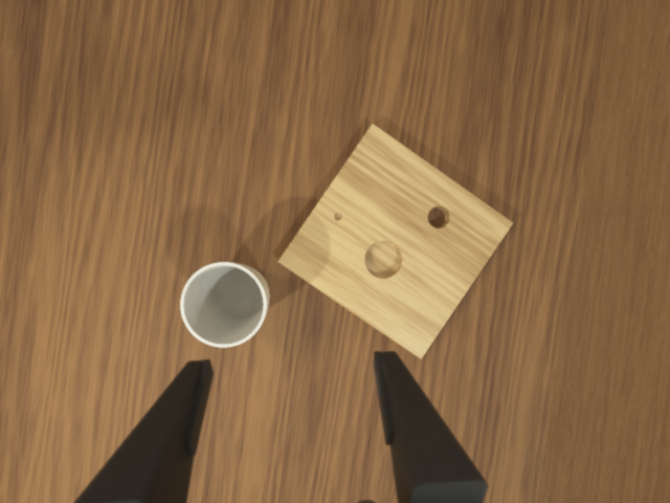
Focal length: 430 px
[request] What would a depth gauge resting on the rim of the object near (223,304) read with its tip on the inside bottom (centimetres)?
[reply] 7.4
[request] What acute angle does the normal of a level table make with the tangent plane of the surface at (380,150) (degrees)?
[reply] 90
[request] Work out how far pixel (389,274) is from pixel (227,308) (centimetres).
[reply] 14.8
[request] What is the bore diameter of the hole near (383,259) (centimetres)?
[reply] 3.3
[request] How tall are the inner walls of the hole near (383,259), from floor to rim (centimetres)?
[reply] 1.0
